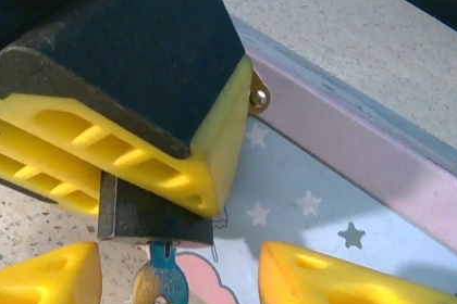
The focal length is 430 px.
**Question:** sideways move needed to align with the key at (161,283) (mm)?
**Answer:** About 4mm to the left.

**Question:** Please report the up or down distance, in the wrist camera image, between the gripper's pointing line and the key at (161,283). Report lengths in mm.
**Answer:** Target offset 8mm down.

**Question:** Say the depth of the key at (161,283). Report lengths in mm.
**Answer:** 98mm, roughly.

